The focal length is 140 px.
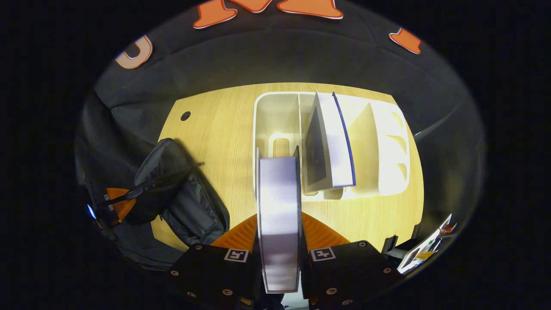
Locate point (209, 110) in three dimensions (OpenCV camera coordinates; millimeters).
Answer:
(-269, -221, 481)

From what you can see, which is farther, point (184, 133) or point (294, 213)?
point (184, 133)

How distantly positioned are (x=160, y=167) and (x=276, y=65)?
1.827 ft

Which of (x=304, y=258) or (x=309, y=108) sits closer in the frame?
(x=304, y=258)

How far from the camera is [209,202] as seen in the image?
0.337 meters

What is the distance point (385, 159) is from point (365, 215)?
211 mm

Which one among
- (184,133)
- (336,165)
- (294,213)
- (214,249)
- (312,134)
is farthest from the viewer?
(184,133)

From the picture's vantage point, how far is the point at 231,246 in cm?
7.5

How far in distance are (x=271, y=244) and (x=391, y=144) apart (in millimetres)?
315

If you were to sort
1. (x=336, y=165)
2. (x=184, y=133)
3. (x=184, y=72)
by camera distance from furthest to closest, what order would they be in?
1. (x=184, y=133)
2. (x=184, y=72)
3. (x=336, y=165)

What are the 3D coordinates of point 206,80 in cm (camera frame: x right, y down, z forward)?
(-27.9, -35.7, 41.7)

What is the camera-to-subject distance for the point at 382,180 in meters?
0.216

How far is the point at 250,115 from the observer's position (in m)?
0.452

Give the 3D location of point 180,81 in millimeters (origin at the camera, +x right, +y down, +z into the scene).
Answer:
(-393, -361, 374)

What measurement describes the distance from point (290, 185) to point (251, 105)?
447 mm

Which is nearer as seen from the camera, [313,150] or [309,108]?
[313,150]

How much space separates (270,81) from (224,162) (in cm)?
40.0

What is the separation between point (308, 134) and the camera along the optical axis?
0.285m

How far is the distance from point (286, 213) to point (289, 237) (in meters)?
0.023

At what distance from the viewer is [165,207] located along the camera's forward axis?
350 millimetres

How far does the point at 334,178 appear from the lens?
0.143 m

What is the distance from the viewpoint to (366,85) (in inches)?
16.31

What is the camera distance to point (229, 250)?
0.064m
